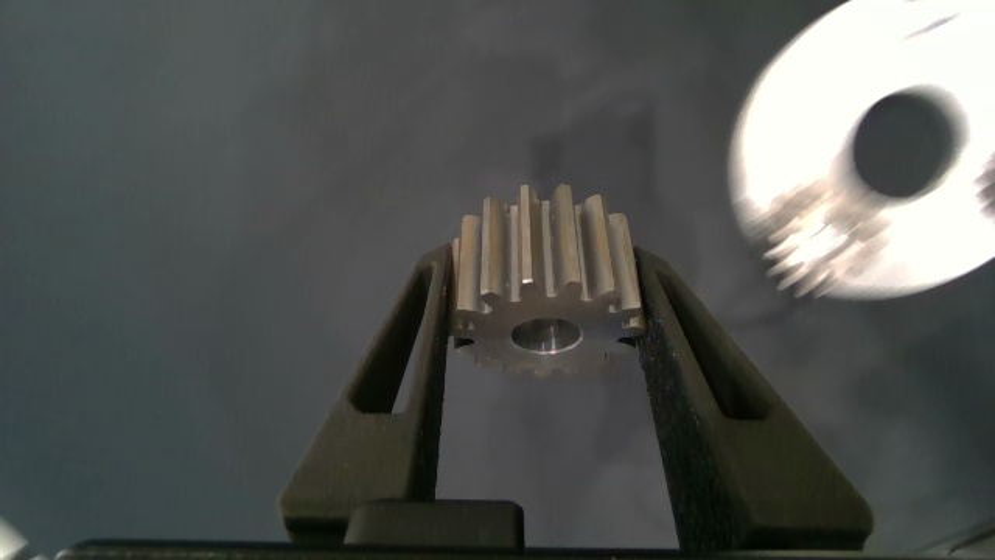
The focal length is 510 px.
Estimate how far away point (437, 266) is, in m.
0.111
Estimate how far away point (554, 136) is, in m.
0.247
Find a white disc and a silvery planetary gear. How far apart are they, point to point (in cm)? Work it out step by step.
White disc: pixel (858, 243), depth ≈ 23.9 cm
Silvery planetary gear: pixel (548, 305), depth ≈ 10.6 cm
Gap in the image plane ≈ 16.4 cm
Depth gap = 23.9 − 10.6 = 13.3 cm
Straight-line distance = √(gap in the image plane² + depth gap²) = √(16.4² + 13.3²) = 21.1 cm
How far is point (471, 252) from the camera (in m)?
0.113
